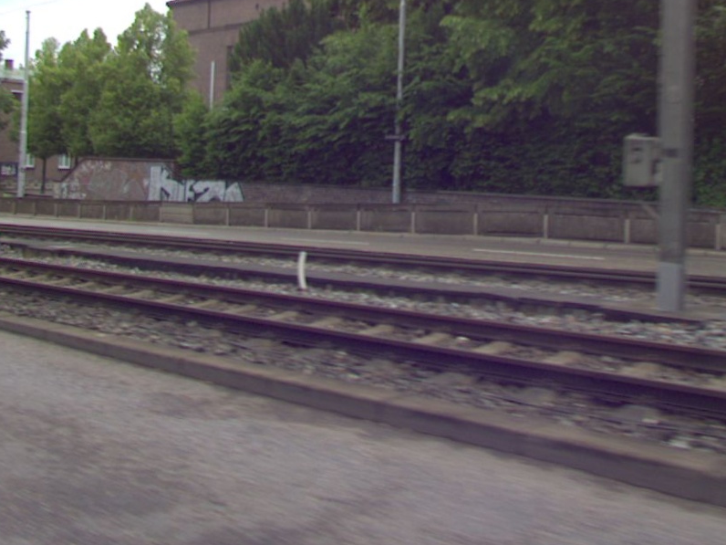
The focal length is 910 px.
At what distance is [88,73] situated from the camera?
5589cm

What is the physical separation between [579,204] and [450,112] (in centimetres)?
485

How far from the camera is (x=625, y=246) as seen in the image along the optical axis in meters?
21.3

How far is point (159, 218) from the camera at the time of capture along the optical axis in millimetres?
34443

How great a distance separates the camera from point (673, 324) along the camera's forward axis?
27.7ft

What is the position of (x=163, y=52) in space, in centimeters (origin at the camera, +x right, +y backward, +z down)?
(-1192, -5352, -1275)

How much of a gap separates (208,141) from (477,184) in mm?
12273

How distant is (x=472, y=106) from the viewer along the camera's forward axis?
80.7ft

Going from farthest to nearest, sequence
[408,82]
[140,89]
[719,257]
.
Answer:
[140,89] > [408,82] > [719,257]

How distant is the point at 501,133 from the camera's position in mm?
24463

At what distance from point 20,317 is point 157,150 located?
1727 inches

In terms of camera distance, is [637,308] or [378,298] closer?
[637,308]

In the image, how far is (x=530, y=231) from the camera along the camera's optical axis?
22.9 meters

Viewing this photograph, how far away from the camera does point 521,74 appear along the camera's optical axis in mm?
23572

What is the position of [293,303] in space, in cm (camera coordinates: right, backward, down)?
(-83, -1107, 35)

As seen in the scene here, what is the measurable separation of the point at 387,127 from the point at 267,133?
6085 mm

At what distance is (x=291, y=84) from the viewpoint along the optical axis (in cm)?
3308

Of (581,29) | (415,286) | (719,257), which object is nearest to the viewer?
(415,286)

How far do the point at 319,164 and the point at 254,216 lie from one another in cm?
583

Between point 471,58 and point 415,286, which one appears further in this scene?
point 471,58

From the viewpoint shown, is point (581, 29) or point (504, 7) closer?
point (581, 29)

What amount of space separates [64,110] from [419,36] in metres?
34.9

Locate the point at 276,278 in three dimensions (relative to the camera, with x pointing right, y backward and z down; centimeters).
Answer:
(-117, -1254, 7)
